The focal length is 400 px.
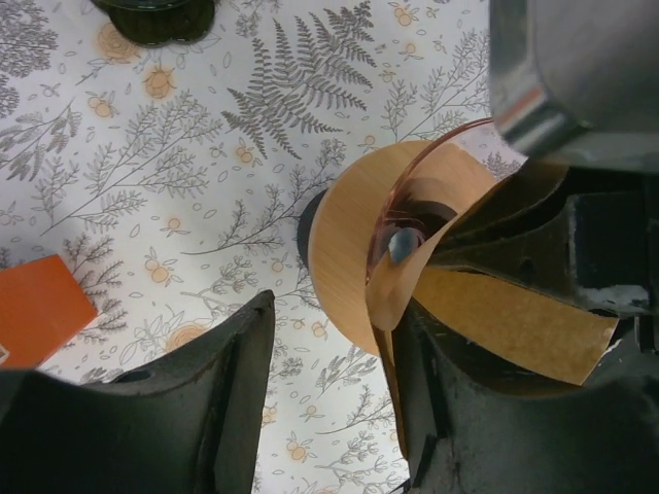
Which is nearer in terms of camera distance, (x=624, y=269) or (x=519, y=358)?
(x=624, y=269)

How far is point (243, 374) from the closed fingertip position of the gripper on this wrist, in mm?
56

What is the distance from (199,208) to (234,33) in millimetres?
141

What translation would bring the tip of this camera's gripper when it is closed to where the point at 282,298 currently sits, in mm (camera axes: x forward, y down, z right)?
(199, 24, -44)

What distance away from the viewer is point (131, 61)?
0.300 metres

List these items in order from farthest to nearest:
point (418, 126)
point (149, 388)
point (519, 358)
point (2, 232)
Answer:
point (418, 126) → point (2, 232) → point (519, 358) → point (149, 388)

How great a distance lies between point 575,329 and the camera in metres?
0.175

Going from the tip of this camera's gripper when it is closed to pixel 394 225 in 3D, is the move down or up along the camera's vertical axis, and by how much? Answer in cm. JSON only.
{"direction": "up", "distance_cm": 3.1}

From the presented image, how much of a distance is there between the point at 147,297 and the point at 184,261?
0.134 feet

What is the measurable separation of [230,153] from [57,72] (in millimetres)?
133

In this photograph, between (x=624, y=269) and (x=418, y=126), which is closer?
(x=624, y=269)

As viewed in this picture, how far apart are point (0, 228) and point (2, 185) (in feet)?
0.103

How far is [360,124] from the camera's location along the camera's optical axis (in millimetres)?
347

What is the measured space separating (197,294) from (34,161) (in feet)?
0.501

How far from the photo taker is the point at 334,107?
1.117ft

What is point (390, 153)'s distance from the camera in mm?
206

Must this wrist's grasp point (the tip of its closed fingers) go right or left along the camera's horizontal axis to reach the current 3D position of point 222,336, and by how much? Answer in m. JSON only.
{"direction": "left", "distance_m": 0.026}

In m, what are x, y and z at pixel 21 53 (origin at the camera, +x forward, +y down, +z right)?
(0.283, -0.138, -0.223)

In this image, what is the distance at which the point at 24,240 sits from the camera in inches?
11.65

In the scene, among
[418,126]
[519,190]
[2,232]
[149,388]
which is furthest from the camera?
[418,126]

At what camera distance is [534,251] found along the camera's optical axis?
4.49 inches

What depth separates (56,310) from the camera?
0.258 metres

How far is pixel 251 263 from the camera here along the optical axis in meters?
0.338

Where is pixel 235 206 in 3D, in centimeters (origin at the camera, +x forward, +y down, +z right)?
(33.0, -3.4, -8.2)

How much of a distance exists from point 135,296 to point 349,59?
263 millimetres

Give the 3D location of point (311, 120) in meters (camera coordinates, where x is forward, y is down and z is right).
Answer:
(0.337, -0.106, -0.020)

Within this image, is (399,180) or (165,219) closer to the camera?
(399,180)
